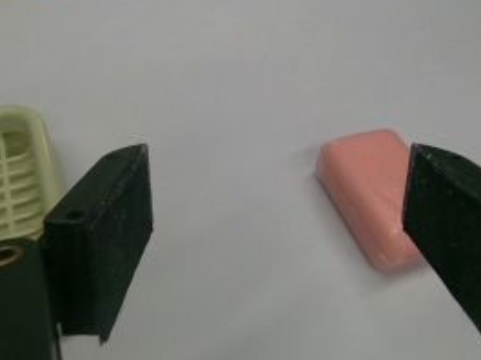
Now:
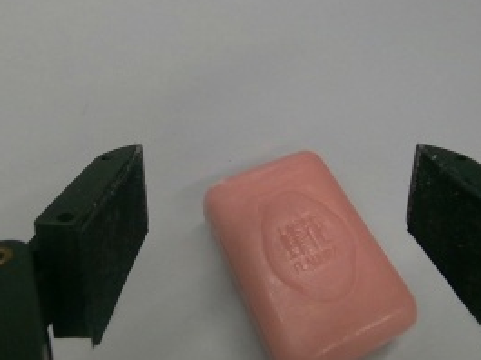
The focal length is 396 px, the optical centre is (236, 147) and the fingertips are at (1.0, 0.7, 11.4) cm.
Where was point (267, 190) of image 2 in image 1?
[363, 149]
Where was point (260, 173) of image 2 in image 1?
[358, 138]
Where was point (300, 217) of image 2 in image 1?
[386, 168]
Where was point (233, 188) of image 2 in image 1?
[341, 145]
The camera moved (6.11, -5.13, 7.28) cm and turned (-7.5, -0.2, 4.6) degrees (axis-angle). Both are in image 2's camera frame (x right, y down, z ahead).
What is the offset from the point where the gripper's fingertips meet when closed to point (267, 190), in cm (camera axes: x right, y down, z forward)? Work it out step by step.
Match in image 1: (363, 149)
Lens distortion: small
Without the rotation = (363, 149) rotated by (7.5, 0.2, -4.6) degrees = (363, 87)
Shift in y = 87 − 190 = -103 px
Pixels from centre = 87 − 147 = -60 px
Depth = (focal length × move down − pixels from centre × move ahead) / shift = (396 × (-5.13) − (-60) × 7.28) / (-103) = (-2031.48 − (-436.8)) / (-103) = -1594.68 / (-103) = 15.5 cm
Right of the camera = (x − centre x) × depth / focal length = (267 − 236) × 15.5 / 396 = 1.2 cm
Down from the camera = (y − centre y) × depth / focal length = (190 − 147) × 15.5 / 396 = 1.7 cm
Offset = (right, down, depth) − fingertips = (1.2, 1.7, 15.5) − (1.0, 0.7, 11.4) = (0.2, 1.0, 4.1) cm
Would the fingertips close on that exact spot? no
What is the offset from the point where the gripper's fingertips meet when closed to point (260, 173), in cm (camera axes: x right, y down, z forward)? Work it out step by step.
Match in image 1: (358, 138)
Lens distortion: small
Without the rotation = (358, 138) rotated by (7.5, 0.2, -4.6) degrees = (358, 76)
Shift in x = 358 − 260 = 98 px
Pixels from centre = 358 − 236 = 122 px
Depth = (focal length × move right − pixels from centre × move ahead) / shift = (396 × 6.11 − 122 × 7.28) / 98 = (2419.56 − 888.16) / 98 = 1531.4 / 98 = 15.6 cm
Right of the camera = (x − centre x) × depth / focal length = (260 − 236) × 15.6 / 396 = 0.9 cm
Down from the camera = (y − centre y) × depth / focal length = (173 − 147) × 15.6 / 396 = 1.0 cm
Offset = (right, down, depth) − fingertips = (0.9, 1.0, 15.6) − (1.0, 0.7, 11.4) = (-0.1, 0.3, 4.2) cm
Would the fingertips close on that exact spot? no
